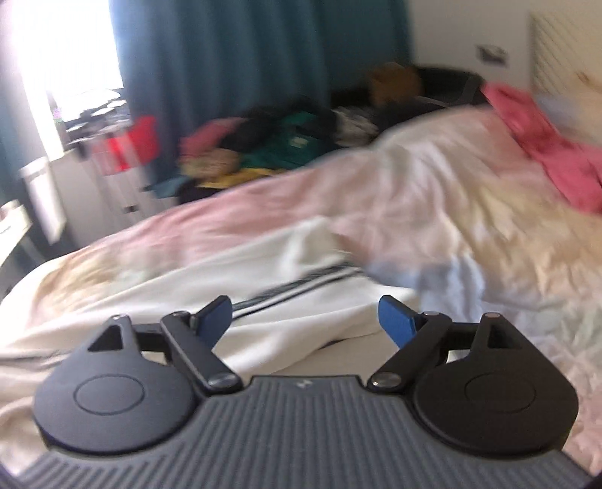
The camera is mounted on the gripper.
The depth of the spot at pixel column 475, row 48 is 1043 mm.
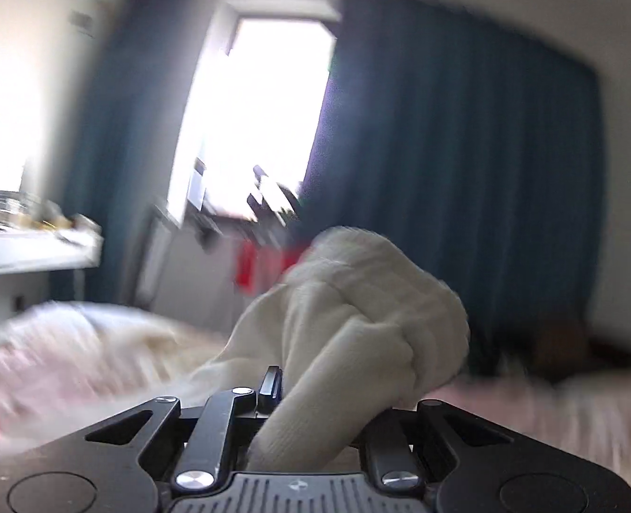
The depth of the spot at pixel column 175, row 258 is 1727 mm.
